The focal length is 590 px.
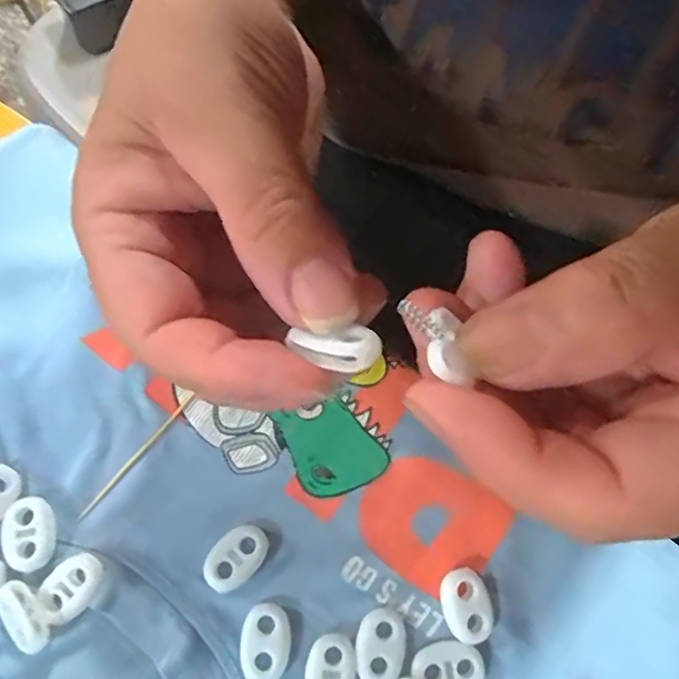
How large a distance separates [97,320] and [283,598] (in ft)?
0.389

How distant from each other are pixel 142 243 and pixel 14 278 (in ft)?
0.362

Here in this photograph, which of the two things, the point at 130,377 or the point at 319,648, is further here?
the point at 130,377

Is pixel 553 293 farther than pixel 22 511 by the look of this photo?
No

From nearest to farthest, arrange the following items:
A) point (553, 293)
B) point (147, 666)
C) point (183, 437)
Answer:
1. point (553, 293)
2. point (147, 666)
3. point (183, 437)

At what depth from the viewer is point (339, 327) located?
5.15 inches

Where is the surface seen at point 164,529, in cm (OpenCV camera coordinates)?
(-5.8, 6.3, 19.5)

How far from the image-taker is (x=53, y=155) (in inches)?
9.28

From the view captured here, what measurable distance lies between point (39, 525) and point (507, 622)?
15.2 cm

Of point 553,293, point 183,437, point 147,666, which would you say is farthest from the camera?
point 183,437

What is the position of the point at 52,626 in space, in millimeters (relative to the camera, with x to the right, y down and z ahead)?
(-87, 87, 181)

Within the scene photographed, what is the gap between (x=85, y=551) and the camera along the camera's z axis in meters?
0.189

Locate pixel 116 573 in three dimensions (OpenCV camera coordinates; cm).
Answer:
(-7.0, 7.4, 18.7)

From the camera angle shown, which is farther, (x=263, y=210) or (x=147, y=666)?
(x=147, y=666)

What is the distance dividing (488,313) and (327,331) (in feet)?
0.113

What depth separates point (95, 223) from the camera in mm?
141

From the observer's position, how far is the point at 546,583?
0.195 metres

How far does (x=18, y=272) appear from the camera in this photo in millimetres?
222

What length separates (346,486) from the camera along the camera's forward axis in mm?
203

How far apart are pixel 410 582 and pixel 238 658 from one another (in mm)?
58

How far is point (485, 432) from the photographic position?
0.111 metres

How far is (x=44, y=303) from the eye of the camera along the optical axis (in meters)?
0.220

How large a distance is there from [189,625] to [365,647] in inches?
2.17
